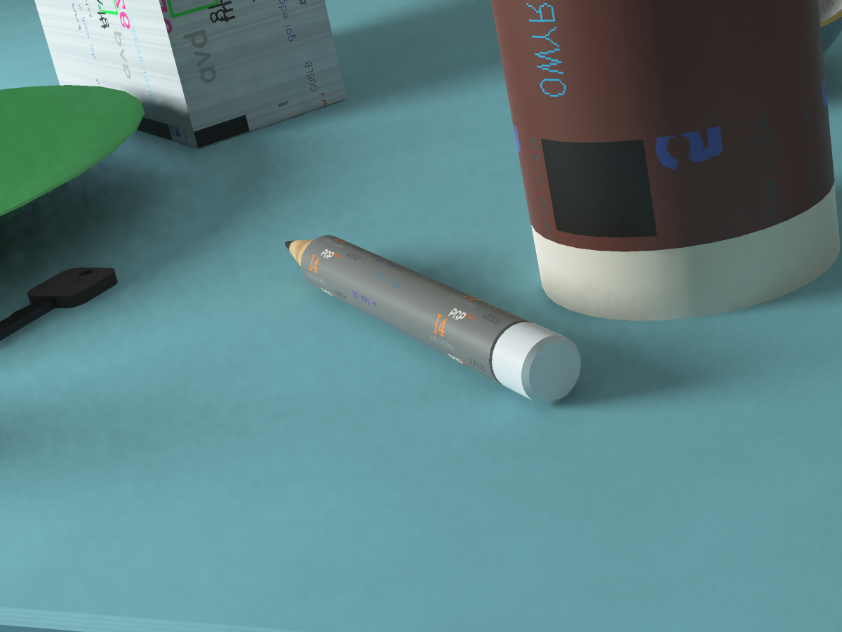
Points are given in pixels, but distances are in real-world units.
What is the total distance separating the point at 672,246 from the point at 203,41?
258 millimetres

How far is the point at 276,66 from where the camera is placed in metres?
0.500

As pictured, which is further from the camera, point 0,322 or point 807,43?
point 0,322

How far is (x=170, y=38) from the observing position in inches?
18.79

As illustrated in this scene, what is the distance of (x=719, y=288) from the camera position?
0.275 m

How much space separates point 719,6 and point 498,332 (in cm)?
7.2

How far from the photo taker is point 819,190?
0.919ft

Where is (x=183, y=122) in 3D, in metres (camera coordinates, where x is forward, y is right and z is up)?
(0.494, -0.084, 0.068)

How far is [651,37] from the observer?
0.257m

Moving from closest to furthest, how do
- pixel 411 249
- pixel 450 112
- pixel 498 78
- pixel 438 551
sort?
pixel 438 551 < pixel 411 249 < pixel 450 112 < pixel 498 78

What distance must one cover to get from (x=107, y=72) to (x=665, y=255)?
0.330 metres

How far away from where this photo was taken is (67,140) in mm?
482

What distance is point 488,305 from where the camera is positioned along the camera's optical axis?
0.889 feet

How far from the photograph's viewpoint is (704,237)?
0.890ft

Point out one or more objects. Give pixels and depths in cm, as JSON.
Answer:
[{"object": "marker", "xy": [443, 318], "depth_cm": 27.4}]

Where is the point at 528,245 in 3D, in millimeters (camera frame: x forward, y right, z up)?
(336, 26, 17)

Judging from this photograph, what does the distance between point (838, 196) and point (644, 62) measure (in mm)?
87

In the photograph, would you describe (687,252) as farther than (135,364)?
No
